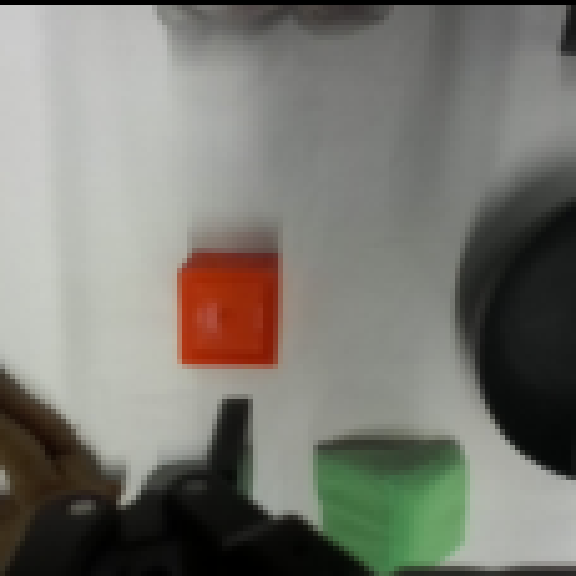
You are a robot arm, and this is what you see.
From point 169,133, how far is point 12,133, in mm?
92 mm
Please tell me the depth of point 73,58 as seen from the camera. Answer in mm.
360 mm
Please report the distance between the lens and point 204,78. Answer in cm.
36 cm
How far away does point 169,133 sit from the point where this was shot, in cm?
37 cm
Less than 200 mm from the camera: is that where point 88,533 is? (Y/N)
Y
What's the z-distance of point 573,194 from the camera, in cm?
37 cm
